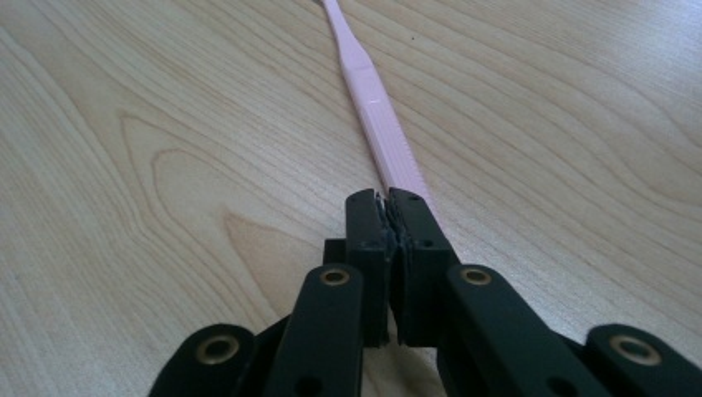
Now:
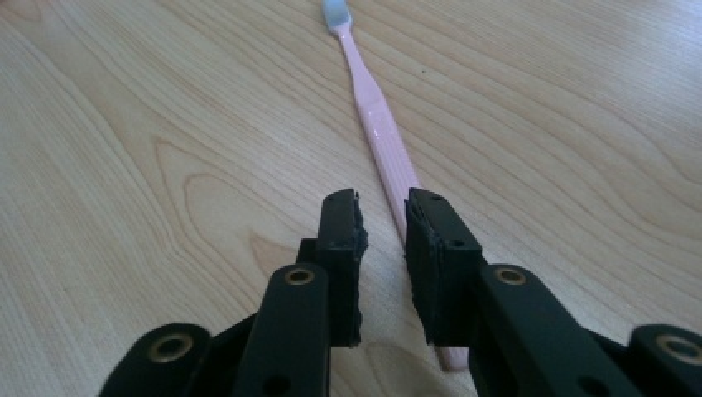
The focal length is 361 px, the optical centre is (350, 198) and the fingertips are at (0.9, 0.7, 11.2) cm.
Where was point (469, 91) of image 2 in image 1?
[462, 58]
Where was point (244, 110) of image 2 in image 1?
[219, 81]
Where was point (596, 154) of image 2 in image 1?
[600, 121]
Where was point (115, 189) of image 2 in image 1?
[75, 167]
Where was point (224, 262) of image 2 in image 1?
[195, 243]
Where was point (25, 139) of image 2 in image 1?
out of view
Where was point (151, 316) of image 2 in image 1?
[113, 304]
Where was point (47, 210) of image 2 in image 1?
[0, 192]
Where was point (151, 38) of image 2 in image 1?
[118, 8]
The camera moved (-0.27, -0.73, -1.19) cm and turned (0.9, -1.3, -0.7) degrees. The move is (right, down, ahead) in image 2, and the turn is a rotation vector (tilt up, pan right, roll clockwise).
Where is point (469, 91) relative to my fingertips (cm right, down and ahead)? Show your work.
Match in image 1: (462, 58)
Lens distortion: small
Without the rotation = (462, 58) rotated by (-0.9, 1.3, 0.7) degrees = (472, 65)
Shift in y = 65 − 91 = -26 px
Pixels from centre = 65 − 198 = -133 px
Depth = (focal length × move down − pixels from centre × move ahead) / shift = (361 × (-0.73) − (-133) × (-1.19)) / (-26) = (-263.53 − 158.27) / (-26) = -421.8 / (-26) = 16.2 cm
Right of the camera = (x − centre x) × depth / focal length = (469 − 350) × 16.2 / 361 = 5.3 cm
Down from the camera = (y − centre y) × depth / focal length = (91 − 198) × 16.2 / 361 = -4.8 cm
From the fingertips = (right, down, depth) − fingertips = (5.3, -4.8, 16.2) − (0.9, 0.7, 11.2) = (4.4, -5.5, 5.0) cm
Between the fingers? no
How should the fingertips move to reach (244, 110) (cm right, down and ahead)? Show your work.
Match in image 1: (219, 81)
Lens distortion: small
Without the rotation = (219, 81) rotated by (-0.9, 1.3, 0.7) degrees = (230, 87)
Shift in y = 87 − 110 = -23 px
Pixels from centre = 87 − 198 = -111 px
Depth = (focal length × move down − pixels from centre × move ahead) / shift = (361 × (-0.73) − (-111) × (-1.19)) / (-23) = (-263.53 − 132.09) / (-23) = -395.62 / (-23) = 17.2 cm
Right of the camera = (x − centre x) × depth / focal length = (244 − 350) × 17.2 / 361 = -5.1 cm
Down from the camera = (y − centre y) × depth / focal length = (110 − 198) × 17.2 / 361 = -4.2 cm
From the fingertips = (right, down, depth) − fingertips = (-5.1, -4.2, 17.2) − (0.9, 0.7, 11.2) = (-6.0, -4.9, 6.0) cm
Between the fingers? no
